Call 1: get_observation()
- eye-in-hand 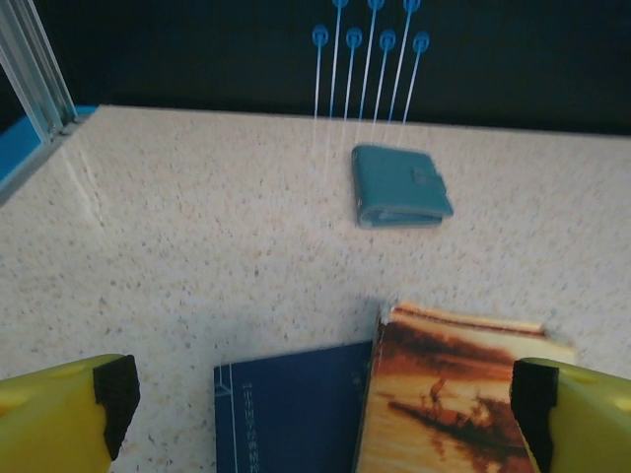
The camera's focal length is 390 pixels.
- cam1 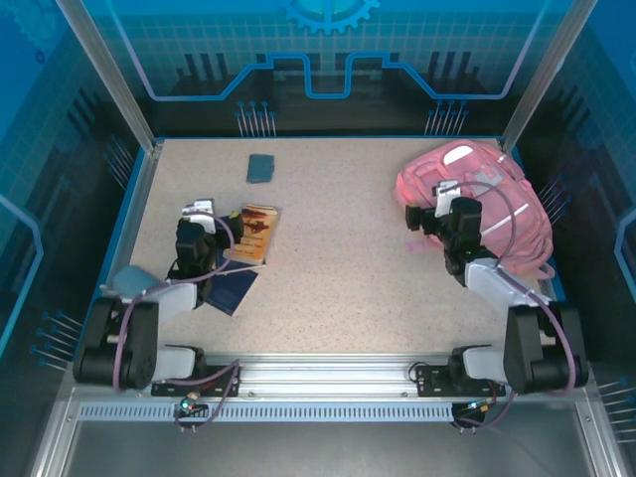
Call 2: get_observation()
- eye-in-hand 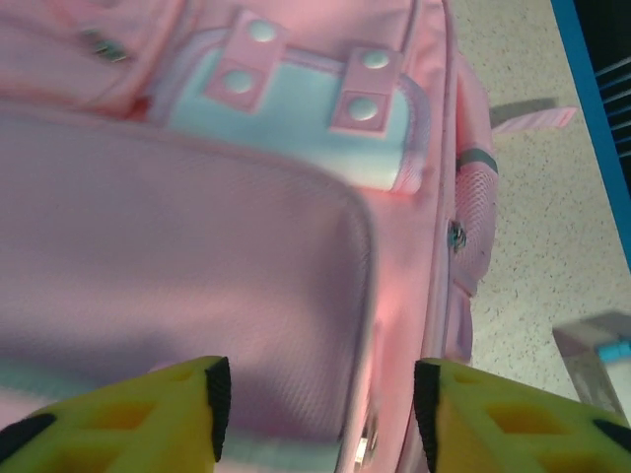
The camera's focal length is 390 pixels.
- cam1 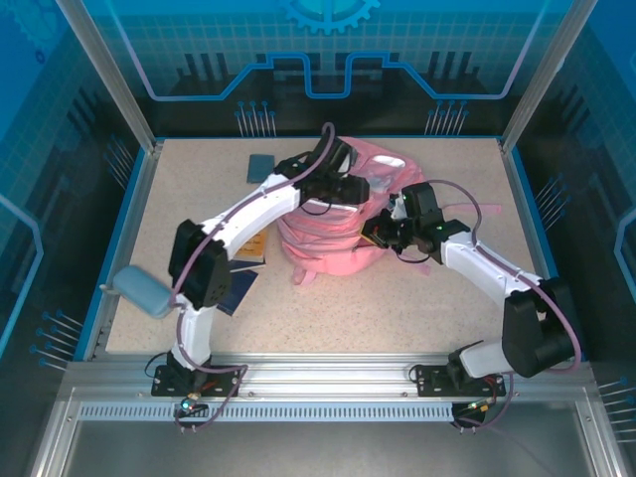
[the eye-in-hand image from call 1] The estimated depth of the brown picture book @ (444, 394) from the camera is 18.6 centimeters.
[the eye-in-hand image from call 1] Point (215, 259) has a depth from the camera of 28.6 centimeters.
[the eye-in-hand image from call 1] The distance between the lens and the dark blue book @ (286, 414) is 19.6 centimeters.
